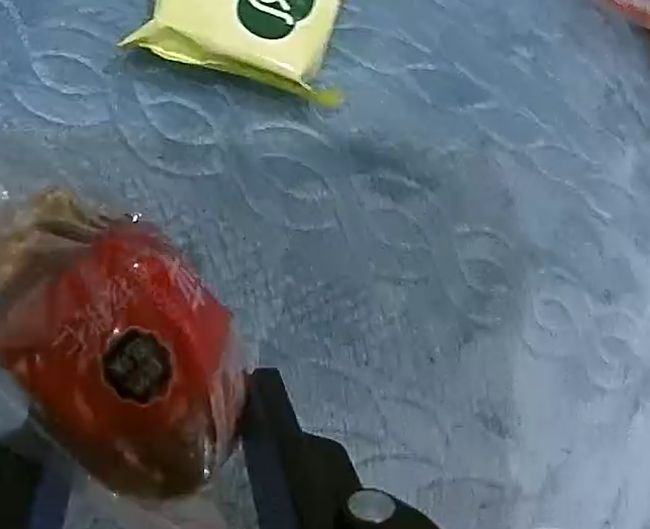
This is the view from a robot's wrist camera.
What's the camera's distance to point (256, 218)? [inches]

Maybe 5.7 in.

Need depth of point (142, 361) from the camera. [inches]

It's roughly 3.5 in from the lens.

I'd like to know which is nearer the camera: point (248, 287) or point (648, 287).

Point (248, 287), by the look of it.

